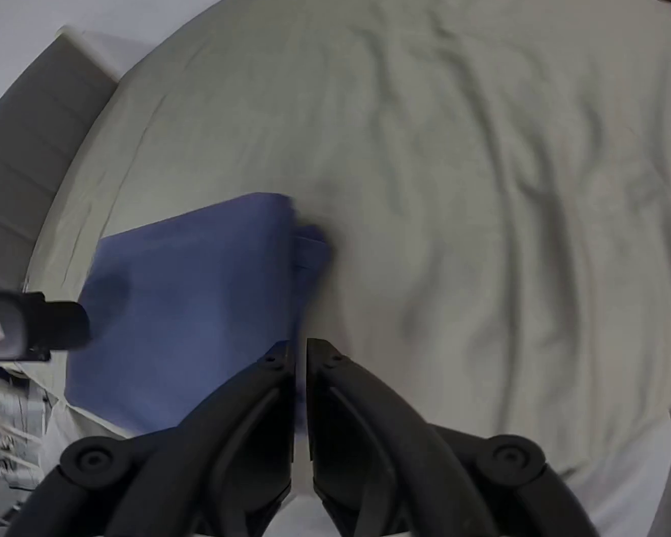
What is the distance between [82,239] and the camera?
0.345 m

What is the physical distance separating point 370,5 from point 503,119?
0.903 feet

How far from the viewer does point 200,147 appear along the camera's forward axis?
0.944ft

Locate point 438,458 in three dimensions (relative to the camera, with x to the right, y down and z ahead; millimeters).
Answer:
(23, 42, 53)

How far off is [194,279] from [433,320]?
0.164m

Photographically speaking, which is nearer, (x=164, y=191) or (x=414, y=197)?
(x=414, y=197)

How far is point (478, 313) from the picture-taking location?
0.146 metres

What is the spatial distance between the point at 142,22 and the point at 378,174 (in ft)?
3.904

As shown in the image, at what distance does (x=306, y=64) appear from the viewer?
0.892 feet

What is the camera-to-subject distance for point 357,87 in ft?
0.754

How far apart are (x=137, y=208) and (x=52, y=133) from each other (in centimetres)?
75.1

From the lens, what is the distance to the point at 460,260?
6.24 inches

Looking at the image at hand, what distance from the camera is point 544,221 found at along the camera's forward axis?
0.144m

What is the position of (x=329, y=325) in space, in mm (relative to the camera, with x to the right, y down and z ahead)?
(-3, 35, 173)

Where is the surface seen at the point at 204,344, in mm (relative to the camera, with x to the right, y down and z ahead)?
(-86, 54, 178)

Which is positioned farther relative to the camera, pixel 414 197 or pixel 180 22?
pixel 180 22

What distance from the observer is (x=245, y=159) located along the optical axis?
9.87 inches

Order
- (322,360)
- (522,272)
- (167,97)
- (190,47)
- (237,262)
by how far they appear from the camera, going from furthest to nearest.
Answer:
(190,47)
(167,97)
(237,262)
(522,272)
(322,360)

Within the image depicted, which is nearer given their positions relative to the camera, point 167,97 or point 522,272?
point 522,272

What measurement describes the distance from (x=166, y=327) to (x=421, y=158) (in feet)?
0.729

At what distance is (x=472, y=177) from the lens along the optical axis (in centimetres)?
16.9

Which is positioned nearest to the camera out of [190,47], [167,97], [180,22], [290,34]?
[290,34]

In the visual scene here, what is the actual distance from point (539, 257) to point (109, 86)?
4.462 feet
